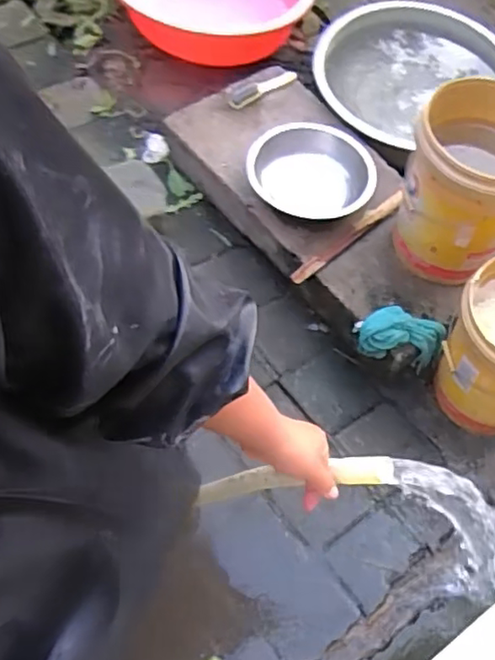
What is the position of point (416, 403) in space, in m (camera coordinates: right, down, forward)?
(0.398, 0.177, 1.366)

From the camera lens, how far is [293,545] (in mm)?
1205

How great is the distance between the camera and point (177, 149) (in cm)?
163.7

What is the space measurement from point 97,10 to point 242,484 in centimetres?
168.4

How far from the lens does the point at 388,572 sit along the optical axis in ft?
3.805

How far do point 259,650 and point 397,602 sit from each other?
288 millimetres

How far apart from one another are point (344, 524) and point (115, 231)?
1036 millimetres

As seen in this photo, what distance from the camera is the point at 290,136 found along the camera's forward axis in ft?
4.874

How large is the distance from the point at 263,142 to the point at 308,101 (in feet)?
0.756

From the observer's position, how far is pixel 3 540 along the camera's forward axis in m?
0.333

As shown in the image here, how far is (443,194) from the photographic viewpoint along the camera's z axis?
1160 mm

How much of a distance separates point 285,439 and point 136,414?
0.611ft

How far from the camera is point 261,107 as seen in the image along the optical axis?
1.630 metres

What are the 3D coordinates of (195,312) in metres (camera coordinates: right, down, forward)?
(-0.029, -0.007, 0.395)

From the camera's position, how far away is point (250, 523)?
123.9 cm

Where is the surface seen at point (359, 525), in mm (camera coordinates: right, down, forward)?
(236, 412, 1207)

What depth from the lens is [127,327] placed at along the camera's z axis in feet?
1.080

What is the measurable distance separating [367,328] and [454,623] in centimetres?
62.5
